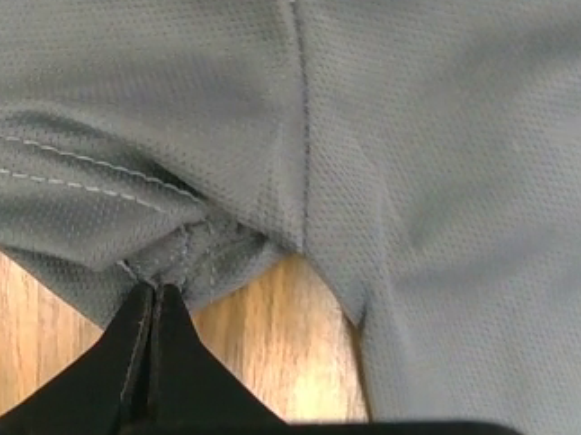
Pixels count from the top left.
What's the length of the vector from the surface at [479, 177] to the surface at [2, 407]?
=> About 0.122 metres
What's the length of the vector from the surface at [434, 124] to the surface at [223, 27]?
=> About 0.049 metres
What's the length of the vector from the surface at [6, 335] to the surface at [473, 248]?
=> About 0.108 metres
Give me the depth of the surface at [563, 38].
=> About 0.153 metres
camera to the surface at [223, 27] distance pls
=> About 0.144 metres
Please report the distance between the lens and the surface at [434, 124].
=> About 0.155 metres
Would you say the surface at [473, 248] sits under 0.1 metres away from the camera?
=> No
